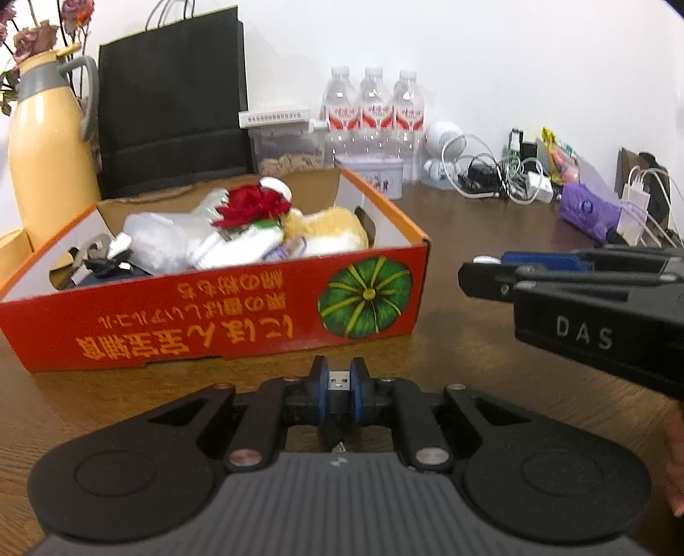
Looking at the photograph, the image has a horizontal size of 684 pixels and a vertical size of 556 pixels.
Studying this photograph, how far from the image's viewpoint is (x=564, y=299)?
79mm

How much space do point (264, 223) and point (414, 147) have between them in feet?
1.462

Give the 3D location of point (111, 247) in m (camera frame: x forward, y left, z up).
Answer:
(0.216, 0.191, 0.031)

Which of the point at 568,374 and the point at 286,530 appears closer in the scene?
the point at 286,530

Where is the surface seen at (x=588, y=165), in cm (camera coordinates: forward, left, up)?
(38.2, -41.1, 19.9)

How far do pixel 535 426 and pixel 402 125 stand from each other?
0.569 meters

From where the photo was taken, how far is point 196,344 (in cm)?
18.4

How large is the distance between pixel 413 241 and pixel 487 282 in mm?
62

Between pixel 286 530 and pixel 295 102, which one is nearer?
pixel 286 530

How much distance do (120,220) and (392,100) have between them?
497mm

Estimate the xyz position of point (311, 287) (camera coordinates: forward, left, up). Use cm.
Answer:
(18.0, 1.6, -0.1)

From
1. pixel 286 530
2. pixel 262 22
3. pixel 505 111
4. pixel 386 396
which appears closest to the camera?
pixel 286 530

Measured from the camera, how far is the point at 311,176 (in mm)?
366

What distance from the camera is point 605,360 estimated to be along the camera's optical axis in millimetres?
66

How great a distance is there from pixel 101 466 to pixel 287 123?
0.448 m

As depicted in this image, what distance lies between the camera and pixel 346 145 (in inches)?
20.75

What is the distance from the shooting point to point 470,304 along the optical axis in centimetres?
25.3

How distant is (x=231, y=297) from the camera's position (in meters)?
0.172

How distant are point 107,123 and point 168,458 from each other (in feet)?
1.827

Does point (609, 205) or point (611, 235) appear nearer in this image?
point (611, 235)

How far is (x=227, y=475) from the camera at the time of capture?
2.13 inches

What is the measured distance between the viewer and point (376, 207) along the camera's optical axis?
267 mm

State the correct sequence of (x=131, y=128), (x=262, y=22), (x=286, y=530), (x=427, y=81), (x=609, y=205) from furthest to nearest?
(x=427, y=81) → (x=262, y=22) → (x=131, y=128) → (x=609, y=205) → (x=286, y=530)
